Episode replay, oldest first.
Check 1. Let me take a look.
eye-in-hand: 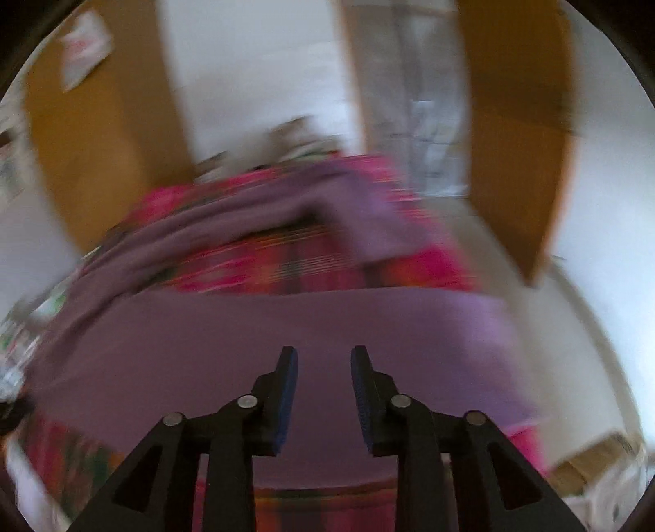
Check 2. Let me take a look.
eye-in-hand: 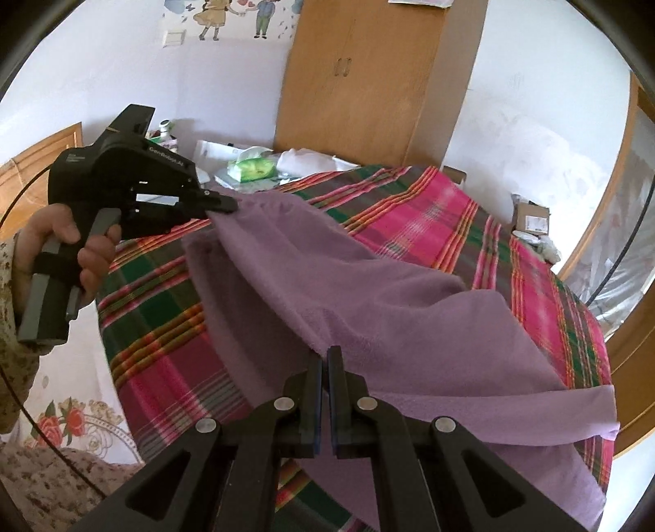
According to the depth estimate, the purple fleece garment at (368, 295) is 21.9 cm from the camera.
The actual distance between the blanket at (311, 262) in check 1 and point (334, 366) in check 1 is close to 13.6 cm.
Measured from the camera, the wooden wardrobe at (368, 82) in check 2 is 77.5 cm away.
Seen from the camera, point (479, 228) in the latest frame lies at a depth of 48.8 cm.
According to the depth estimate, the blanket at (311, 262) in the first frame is 27.5 cm from the camera.
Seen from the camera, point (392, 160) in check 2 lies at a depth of 91.9 cm.
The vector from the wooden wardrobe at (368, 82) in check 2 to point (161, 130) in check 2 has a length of 88.6 cm.
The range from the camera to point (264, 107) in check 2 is 109.9 cm.
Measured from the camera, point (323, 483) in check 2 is 12.3 cm away.
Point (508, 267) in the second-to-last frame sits 113.3 cm from the camera.
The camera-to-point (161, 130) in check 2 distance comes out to 72.7 cm.
